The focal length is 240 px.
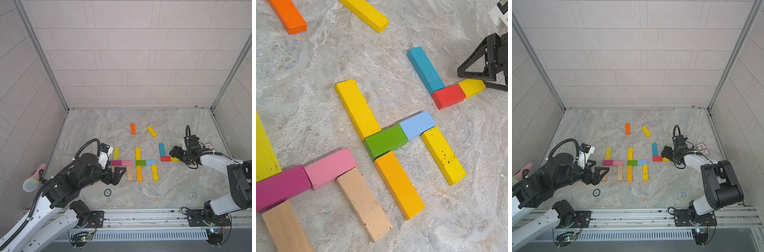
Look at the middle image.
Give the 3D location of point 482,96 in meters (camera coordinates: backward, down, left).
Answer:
(-0.450, -0.055, -0.199)

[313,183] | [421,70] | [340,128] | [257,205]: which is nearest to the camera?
[257,205]

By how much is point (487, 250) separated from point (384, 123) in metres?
0.235

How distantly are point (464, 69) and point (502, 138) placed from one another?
141 mm

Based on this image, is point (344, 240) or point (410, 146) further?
point (410, 146)

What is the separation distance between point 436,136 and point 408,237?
0.485 ft

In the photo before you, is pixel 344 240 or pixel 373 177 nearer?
pixel 344 240

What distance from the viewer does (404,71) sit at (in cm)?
42.6

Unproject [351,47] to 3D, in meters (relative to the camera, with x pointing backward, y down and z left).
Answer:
(-0.417, -0.121, 0.047)

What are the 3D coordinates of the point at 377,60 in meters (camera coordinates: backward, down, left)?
(-0.419, -0.103, 0.005)

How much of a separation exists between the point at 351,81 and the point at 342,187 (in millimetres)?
152

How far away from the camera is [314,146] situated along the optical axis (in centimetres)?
33.8

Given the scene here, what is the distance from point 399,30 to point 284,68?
21.7 centimetres

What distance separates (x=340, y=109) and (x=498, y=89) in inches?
11.70

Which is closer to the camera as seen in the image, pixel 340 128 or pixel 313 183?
pixel 313 183

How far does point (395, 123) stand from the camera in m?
0.381

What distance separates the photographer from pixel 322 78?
0.377 metres

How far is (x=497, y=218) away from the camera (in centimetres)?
35.4

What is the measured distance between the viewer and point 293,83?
364mm

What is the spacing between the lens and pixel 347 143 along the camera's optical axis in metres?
0.352

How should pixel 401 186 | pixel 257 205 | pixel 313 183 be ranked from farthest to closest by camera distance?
pixel 401 186 → pixel 313 183 → pixel 257 205

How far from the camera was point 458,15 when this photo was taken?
0.544 metres

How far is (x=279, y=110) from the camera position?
347mm
